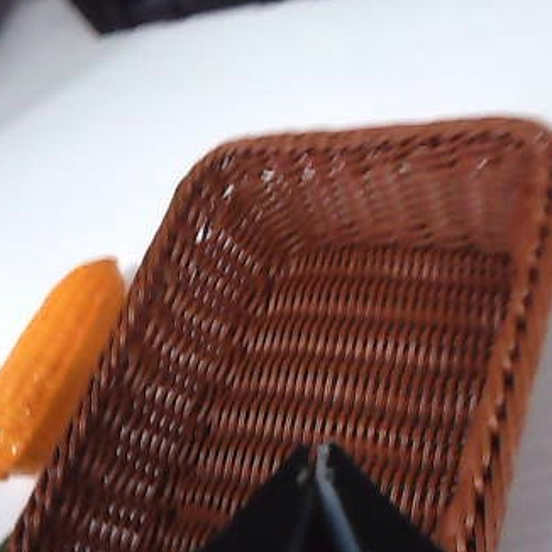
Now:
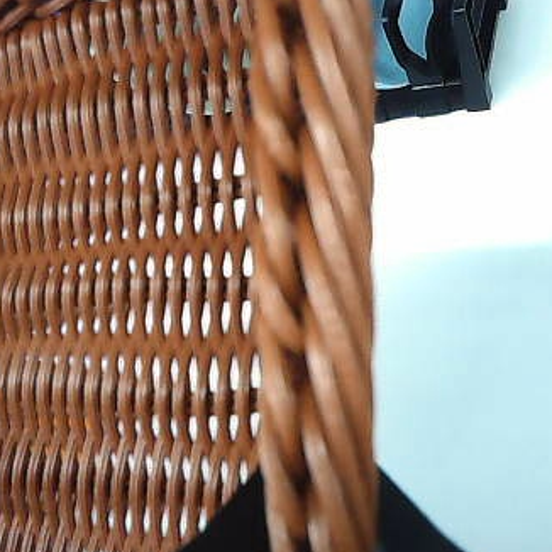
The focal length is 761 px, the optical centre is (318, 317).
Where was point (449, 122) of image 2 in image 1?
out of view
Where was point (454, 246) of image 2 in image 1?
[551, 101]
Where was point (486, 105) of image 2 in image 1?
out of view
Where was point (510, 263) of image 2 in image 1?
out of view
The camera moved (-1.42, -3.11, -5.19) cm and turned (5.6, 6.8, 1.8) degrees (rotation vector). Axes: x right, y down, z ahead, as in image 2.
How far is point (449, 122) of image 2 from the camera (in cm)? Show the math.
Match in image 1: out of view, so can't triangulate
Depth ≈ 52.6 cm
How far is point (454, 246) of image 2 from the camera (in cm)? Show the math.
Match in image 1: (551, 101)
Lens distortion: small
With the camera's turn undone = (551, 101) rotated by (-5.6, -6.8, -1.8) degrees = (446, 179)
Disparity in y = 179 - 246 = -67 px
Pixels from centre = 179 - 317 = -138 px
Depth = (focal length · move down - pixels from centre · move ahead) / disparity = (761 · (-3.11) - (-138) · (-5.19)) / (-67) = (-2366.71 - 716.22) / (-67) = -3082.93 / (-67) = 46.0 cm
